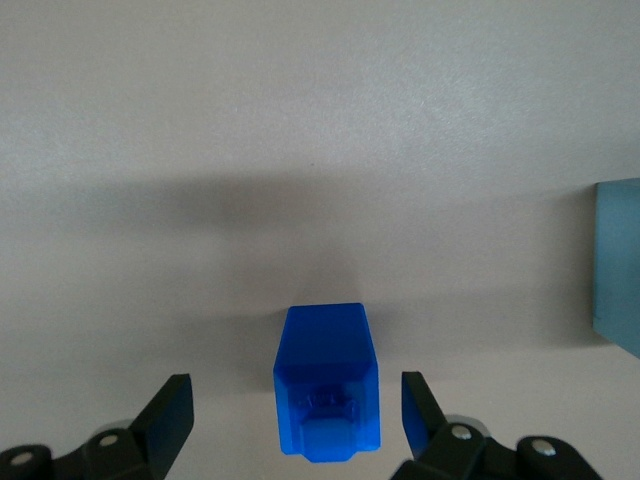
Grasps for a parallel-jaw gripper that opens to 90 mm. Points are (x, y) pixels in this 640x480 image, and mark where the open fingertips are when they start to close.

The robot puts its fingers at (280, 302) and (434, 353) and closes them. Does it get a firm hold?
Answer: No

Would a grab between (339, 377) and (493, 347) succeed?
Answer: No

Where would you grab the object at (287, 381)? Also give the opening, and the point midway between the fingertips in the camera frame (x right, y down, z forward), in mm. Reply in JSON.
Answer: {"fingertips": [[257, 389], [399, 385]], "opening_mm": 66, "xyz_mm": [2, 68, 177]}

